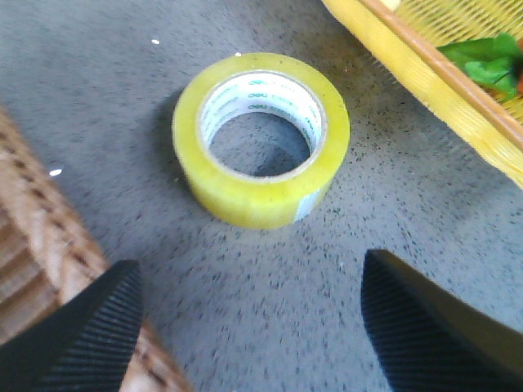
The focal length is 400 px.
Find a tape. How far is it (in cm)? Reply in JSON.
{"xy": [279, 85], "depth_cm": 28.2}
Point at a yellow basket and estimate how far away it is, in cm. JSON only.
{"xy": [404, 37], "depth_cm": 27.2}
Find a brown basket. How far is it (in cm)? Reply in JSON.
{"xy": [51, 257], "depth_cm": 20.7}
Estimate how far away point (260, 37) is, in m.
0.347
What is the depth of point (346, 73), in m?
0.330
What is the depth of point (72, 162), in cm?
29.2
